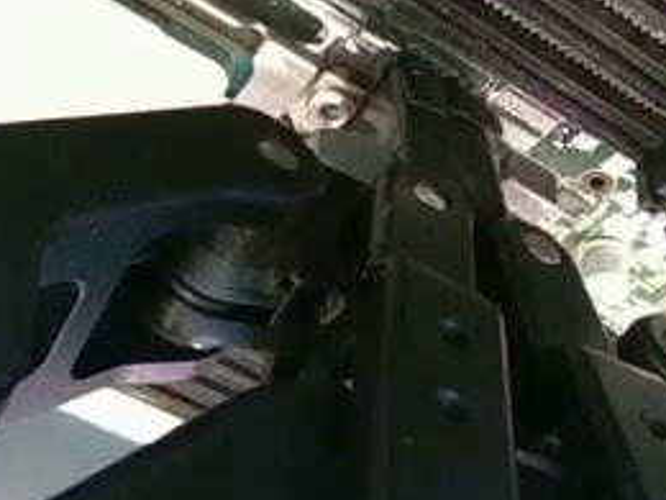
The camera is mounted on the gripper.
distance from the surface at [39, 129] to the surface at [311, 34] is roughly 6 centimetres
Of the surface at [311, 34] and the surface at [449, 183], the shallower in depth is the surface at [449, 183].
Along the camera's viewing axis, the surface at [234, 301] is 11 centimetres out.
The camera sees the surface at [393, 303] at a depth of 9 centimetres.
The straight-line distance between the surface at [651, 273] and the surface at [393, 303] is 10 centimetres.
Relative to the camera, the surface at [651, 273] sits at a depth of 18 centimetres.
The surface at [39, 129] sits 10 centimetres from the camera.
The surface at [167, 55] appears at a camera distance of 15 centimetres.
